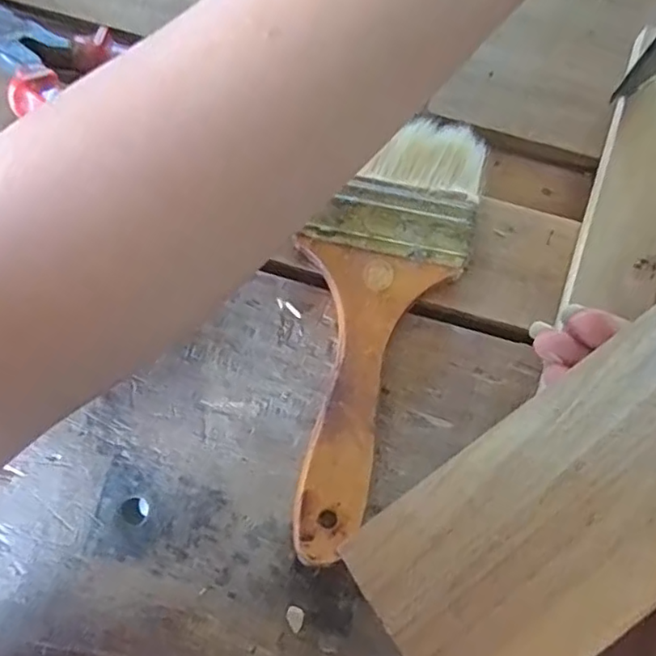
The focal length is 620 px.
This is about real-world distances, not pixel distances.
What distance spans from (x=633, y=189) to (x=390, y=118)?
0.142 meters

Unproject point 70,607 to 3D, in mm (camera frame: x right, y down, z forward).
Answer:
(-102, 111, 246)

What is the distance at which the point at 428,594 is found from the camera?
0.193m

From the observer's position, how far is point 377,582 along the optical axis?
19.9 cm

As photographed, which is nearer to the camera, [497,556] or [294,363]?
[497,556]

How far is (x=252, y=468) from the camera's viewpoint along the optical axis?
25.4cm

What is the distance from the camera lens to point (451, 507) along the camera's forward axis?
0.665ft

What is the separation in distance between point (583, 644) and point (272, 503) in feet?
0.405

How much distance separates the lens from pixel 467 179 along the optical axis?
0.263 m

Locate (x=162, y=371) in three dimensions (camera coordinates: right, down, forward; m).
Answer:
(-0.070, 0.018, 0.260)

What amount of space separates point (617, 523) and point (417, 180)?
15.0cm

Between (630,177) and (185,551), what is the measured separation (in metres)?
0.240

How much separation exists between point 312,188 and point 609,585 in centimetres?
14.4

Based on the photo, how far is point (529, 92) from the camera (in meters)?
0.282

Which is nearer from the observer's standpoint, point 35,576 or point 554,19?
point 35,576

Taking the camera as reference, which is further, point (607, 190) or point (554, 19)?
point (554, 19)

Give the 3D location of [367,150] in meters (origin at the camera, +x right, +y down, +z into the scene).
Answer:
(0.012, -0.052, 0.180)

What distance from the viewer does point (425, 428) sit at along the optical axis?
10.06 inches

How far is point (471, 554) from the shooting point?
0.195m

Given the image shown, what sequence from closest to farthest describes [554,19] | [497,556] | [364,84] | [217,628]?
[364,84]
[497,556]
[217,628]
[554,19]

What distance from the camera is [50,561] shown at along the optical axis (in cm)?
24.9

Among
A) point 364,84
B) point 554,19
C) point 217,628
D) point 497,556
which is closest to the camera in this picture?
point 364,84

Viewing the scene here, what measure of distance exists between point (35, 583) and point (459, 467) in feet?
0.574
